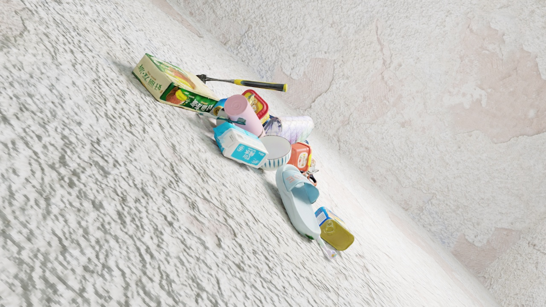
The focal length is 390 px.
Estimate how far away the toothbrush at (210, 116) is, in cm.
101.0
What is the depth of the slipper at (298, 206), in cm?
98.4
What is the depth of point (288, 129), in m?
1.281
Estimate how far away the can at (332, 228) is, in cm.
103.3
